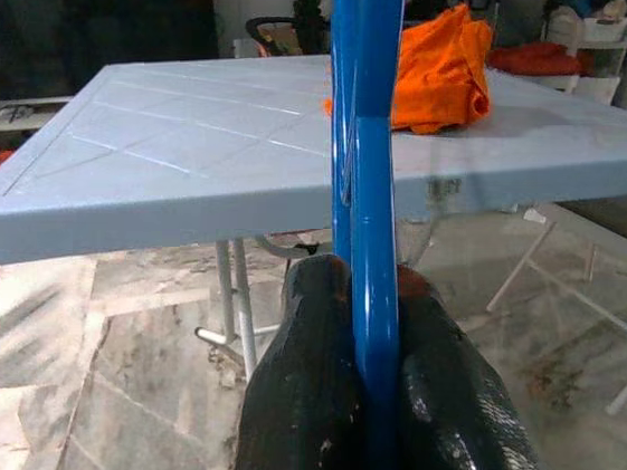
**For the log: distance between pixel (282, 332) and pixel (127, 439)? In cm, please. Leave out the unit.**
109.2

**distance from camera to pixel (615, 452)? In cm, please. Leave out the unit.**
94.0

**please estimate depth for pixel (127, 439)
In cm, please. Leave out the unit.**
99.4

**Between pixel (282, 332) and pixel (132, 357), what's closest to the camera?**
pixel (282, 332)

